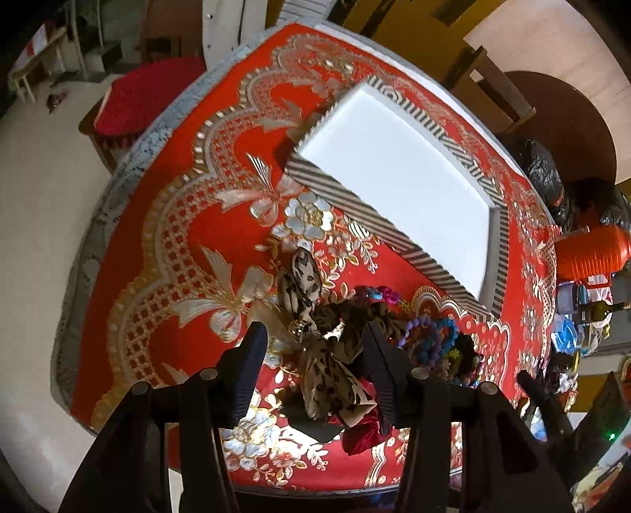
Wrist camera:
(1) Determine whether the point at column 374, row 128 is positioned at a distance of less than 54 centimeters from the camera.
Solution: Yep.
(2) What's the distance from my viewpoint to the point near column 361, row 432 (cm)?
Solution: Approx. 18.5 centimeters.
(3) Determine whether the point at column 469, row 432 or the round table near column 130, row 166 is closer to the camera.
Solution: The point at column 469, row 432.
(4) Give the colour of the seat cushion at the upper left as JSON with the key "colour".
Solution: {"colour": "red"}
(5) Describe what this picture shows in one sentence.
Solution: Black robot grippers reach over a table with a shiny patterned red cloth, which holds an open white box with striped sides and a pile of hair accessories and beads, in a cluttered room.
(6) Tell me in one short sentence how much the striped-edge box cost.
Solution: The photo can't show what the box cost.
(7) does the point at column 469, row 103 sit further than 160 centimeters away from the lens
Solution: Nope.
